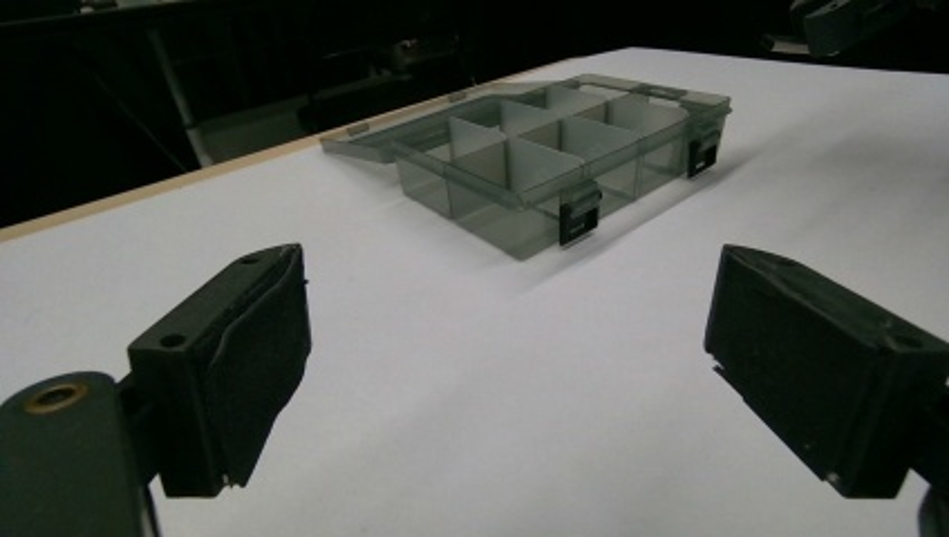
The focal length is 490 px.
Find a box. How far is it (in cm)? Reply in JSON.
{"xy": [524, 159], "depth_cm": 29.0}
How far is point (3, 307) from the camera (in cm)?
27.1
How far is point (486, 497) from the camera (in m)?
0.154
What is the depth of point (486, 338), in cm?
21.5
